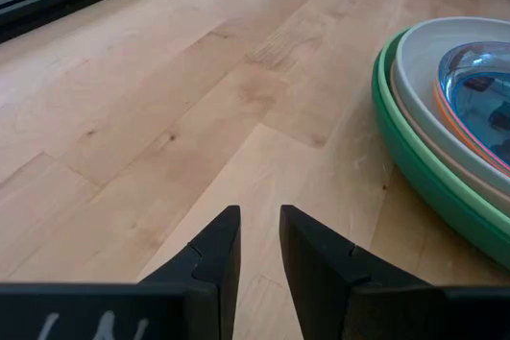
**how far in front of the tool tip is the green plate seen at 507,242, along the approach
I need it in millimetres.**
Roughly 29 mm

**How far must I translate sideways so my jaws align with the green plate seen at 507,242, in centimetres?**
Right by 12.0 cm

